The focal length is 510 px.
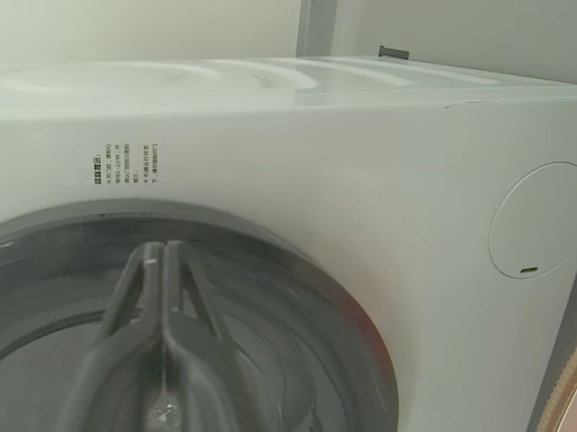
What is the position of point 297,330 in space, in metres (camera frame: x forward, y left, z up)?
(0.443, -0.007, -0.099)

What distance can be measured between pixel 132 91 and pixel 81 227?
0.521ft

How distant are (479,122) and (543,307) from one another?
220mm

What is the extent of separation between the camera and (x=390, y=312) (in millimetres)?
501

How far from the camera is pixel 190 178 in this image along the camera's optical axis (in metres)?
0.40

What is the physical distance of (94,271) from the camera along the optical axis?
0.37 m

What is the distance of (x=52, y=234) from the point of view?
34.5 centimetres

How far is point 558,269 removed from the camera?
0.56 m

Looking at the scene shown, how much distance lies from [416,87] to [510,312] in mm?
244

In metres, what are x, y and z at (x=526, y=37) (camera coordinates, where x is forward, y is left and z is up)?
(0.656, -0.268, 0.204)

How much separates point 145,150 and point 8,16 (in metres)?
0.64

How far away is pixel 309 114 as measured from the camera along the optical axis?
420mm

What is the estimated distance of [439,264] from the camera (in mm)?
507

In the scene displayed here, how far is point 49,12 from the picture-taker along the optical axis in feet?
2.77

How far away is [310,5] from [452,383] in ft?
2.54

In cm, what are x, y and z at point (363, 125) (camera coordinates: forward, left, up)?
(43.9, -5.8, 7.4)

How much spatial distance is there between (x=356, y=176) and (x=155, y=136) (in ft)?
0.56

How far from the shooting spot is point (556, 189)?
527 mm
